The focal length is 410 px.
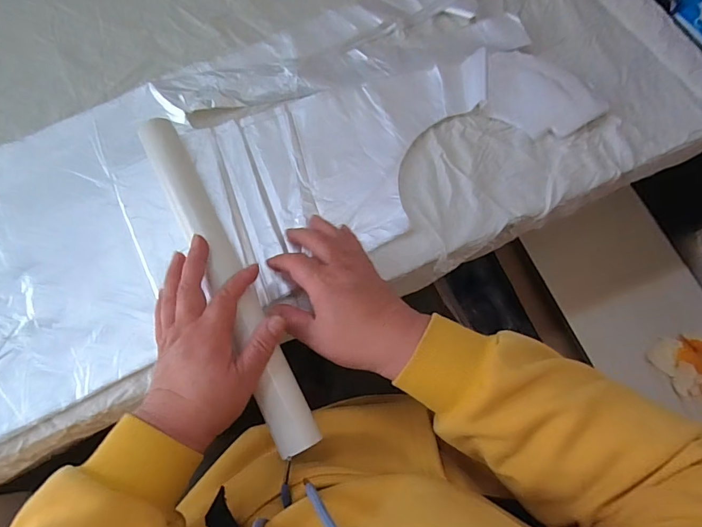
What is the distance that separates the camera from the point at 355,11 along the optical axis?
1.661 ft

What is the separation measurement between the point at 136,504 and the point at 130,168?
329 mm

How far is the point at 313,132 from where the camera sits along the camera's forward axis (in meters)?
0.456

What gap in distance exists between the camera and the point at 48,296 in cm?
37.1

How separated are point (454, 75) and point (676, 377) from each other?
1.696ft

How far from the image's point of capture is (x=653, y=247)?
67.4cm

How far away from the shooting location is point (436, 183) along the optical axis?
1.466 feet

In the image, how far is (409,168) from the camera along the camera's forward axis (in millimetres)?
449

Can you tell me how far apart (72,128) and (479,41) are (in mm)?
483

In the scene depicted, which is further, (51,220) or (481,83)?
(481,83)

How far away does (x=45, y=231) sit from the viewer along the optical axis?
38.9 centimetres

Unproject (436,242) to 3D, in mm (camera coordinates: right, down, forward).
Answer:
(84, -21, 422)

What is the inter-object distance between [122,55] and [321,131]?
0.882ft

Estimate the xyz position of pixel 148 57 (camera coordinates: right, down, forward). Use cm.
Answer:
(-25.0, -25.3, 48.1)

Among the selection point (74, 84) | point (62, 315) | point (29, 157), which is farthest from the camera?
point (74, 84)

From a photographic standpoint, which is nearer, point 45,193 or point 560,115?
point 45,193

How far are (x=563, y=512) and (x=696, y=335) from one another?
0.498 meters

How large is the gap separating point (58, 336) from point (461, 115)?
0.474 metres

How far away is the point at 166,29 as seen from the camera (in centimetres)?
49.4

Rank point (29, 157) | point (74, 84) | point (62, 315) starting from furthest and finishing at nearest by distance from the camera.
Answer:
point (74, 84) > point (29, 157) > point (62, 315)

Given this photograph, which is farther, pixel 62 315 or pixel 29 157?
pixel 29 157

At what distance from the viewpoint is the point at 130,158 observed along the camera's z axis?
427mm

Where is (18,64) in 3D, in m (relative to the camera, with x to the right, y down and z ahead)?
(-0.404, -0.242, 0.460)
